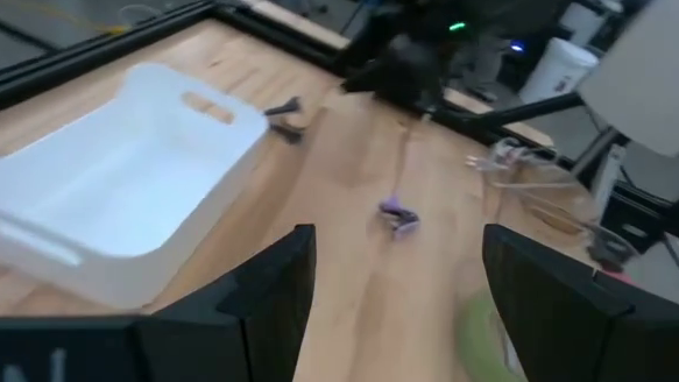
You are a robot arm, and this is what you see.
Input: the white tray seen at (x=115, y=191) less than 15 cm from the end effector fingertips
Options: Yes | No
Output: No
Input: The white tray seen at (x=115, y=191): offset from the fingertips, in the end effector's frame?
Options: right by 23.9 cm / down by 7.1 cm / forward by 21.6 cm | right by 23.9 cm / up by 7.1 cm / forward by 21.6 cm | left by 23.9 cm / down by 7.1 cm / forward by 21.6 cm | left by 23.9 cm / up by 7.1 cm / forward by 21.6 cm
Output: left by 23.9 cm / down by 7.1 cm / forward by 21.6 cm
